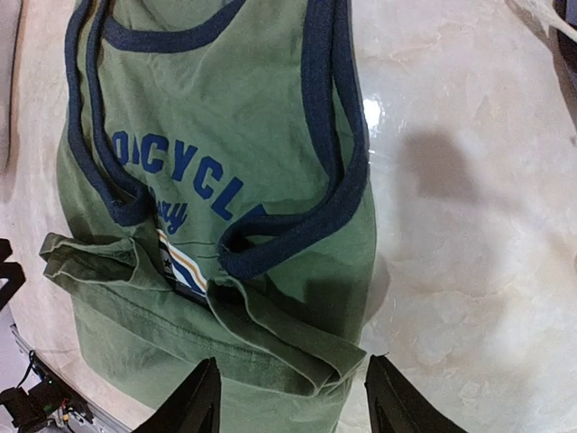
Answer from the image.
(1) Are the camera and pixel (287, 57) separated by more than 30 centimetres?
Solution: no
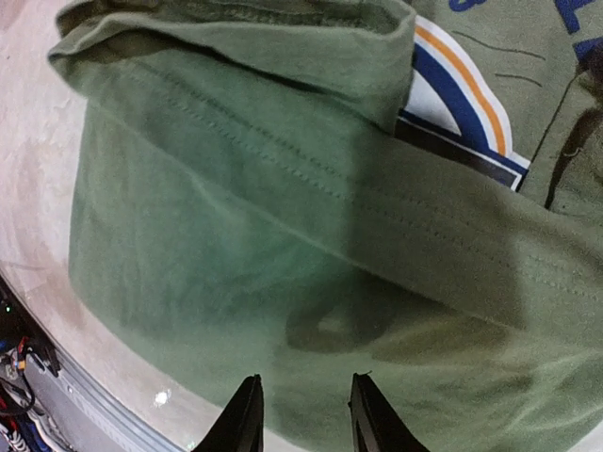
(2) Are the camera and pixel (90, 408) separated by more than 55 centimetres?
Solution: no
